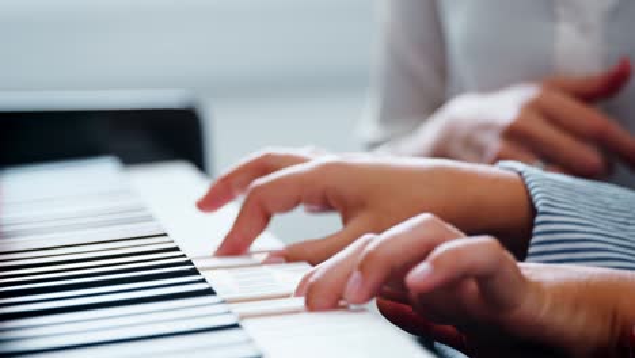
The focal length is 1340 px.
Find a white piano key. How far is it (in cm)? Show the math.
Pixel: (257, 281)
Edges: (212, 285), (310, 269)
Size in pixels = sqrt((310 - 212)**2 + (285 - 269)**2) = 99 px
Actual size ~ 4.8 cm
Depth = focal length * actual size / size in pixels = 1340 * 4.8 / 99 = 65.0 cm
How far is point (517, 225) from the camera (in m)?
0.77
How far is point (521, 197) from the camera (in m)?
0.76
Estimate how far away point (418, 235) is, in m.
0.57
